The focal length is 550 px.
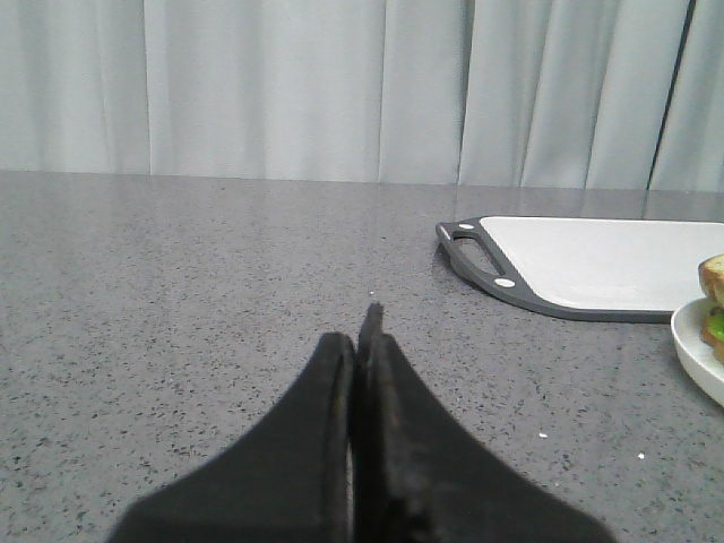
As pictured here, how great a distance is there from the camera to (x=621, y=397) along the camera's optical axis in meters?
0.303

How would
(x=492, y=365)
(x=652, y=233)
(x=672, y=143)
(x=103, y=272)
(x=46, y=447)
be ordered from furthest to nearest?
(x=672, y=143) → (x=652, y=233) → (x=103, y=272) → (x=492, y=365) → (x=46, y=447)

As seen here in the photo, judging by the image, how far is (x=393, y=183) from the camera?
784 mm

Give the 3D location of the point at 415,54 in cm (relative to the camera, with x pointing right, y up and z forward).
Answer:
(6.9, 25.2, 73.2)

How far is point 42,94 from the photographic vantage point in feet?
2.364

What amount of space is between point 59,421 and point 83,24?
0.593m

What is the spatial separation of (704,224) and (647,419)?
16.26 inches

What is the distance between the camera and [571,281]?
445mm

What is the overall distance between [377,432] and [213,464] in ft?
0.090

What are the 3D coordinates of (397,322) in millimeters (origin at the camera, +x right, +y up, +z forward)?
(23, -52, 376)

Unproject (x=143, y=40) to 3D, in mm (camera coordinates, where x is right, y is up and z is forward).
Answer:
(-276, 259, 702)

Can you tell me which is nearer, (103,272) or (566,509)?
(566,509)

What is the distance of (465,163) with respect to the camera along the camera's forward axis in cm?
78.7

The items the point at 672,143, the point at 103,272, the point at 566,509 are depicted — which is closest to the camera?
the point at 566,509

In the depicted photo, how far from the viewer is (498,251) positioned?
503 millimetres

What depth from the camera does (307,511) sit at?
56mm

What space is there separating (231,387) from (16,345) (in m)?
0.139

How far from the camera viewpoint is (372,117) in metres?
0.757

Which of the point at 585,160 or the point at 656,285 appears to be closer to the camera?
the point at 656,285

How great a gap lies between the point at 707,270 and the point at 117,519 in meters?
0.347

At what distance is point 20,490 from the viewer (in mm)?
223

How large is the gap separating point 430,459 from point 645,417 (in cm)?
26.1

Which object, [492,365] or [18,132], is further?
[18,132]
